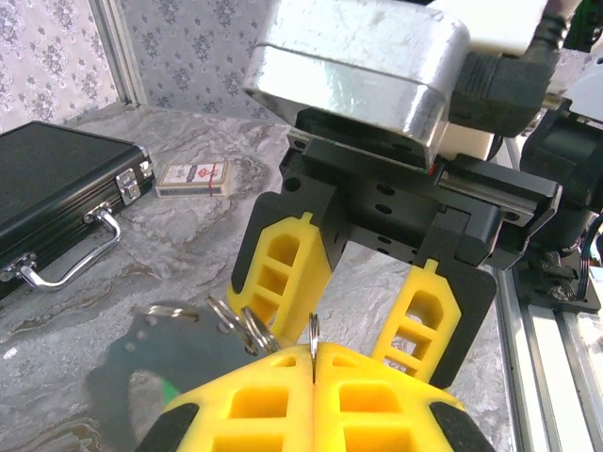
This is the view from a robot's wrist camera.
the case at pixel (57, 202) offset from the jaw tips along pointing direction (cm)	27.4
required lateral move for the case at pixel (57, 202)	left
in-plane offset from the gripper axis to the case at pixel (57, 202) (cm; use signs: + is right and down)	(-25.7, 6.7)
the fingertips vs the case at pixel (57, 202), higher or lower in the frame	lower
